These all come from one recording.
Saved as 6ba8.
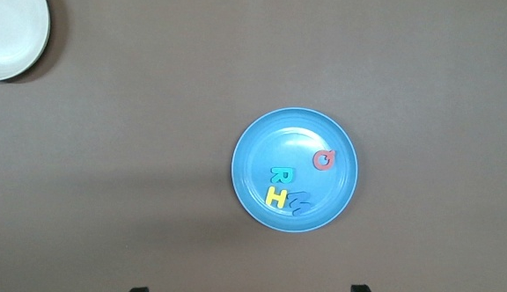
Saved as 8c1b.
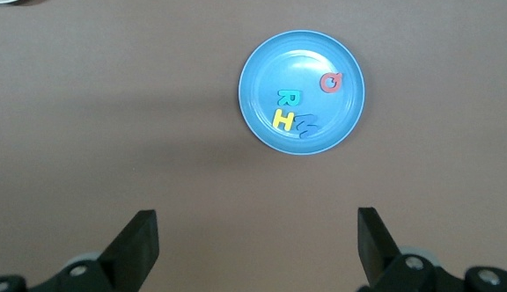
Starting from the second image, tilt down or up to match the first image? up
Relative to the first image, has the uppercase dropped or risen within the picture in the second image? risen
